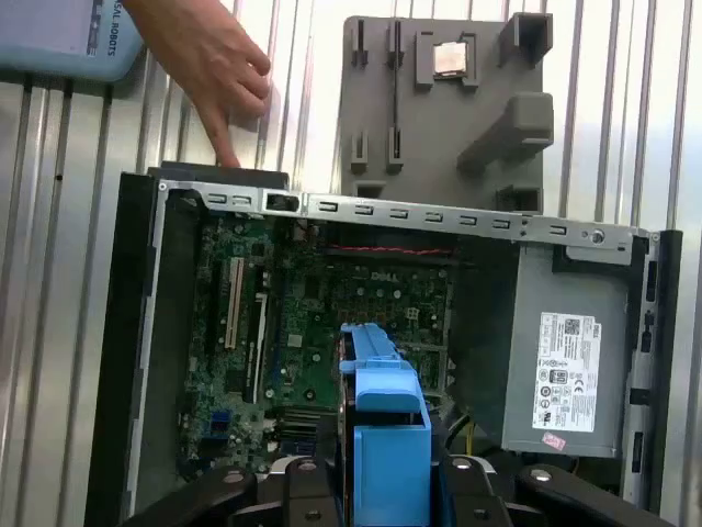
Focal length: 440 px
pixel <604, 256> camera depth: 280 millimeters
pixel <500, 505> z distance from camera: 93 millimeters
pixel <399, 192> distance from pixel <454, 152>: 71 millimeters
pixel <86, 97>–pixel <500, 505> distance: 510 millimeters
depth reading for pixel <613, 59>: 462 millimeters
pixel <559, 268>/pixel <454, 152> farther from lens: Pixel <454, 152>
